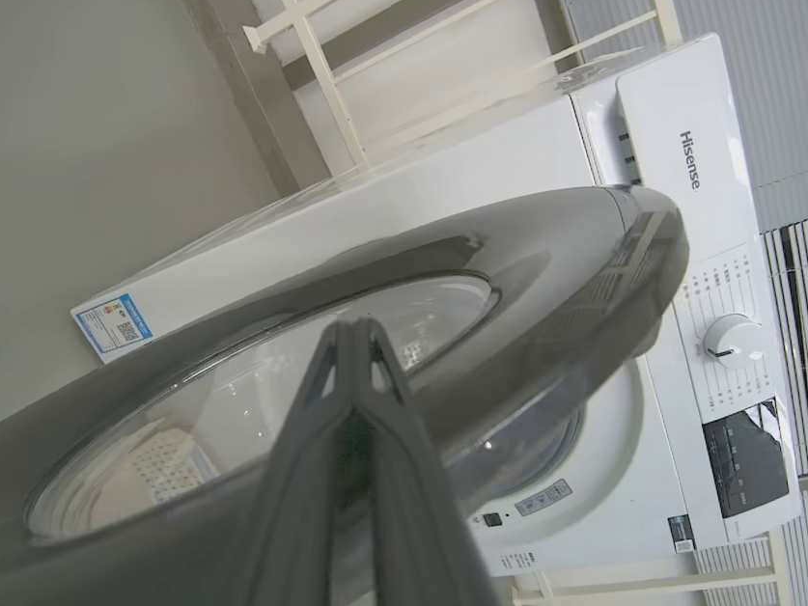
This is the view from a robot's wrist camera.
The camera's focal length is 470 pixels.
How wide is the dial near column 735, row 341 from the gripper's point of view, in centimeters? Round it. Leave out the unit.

6

